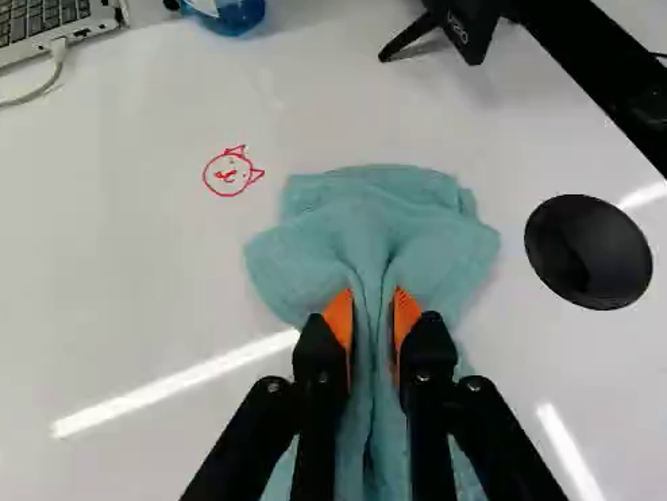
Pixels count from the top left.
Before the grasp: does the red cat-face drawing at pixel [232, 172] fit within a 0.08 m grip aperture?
yes

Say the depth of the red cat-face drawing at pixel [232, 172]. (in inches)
10.4 in

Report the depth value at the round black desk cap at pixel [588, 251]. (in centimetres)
23.2 cm

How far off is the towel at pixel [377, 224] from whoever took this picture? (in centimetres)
22.1 cm

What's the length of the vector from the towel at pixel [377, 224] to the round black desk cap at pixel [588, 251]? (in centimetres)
15.4 cm

